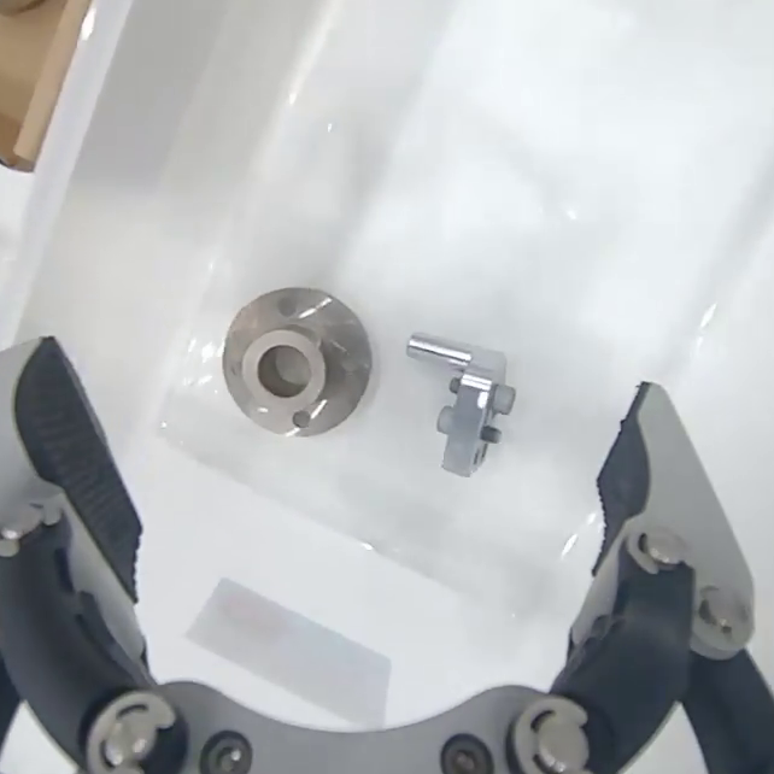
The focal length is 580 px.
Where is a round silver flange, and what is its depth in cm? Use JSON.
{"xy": [298, 355], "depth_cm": 20.2}
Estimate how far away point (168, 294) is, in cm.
21.4
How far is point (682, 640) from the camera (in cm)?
7.3
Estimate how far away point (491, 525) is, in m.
0.221
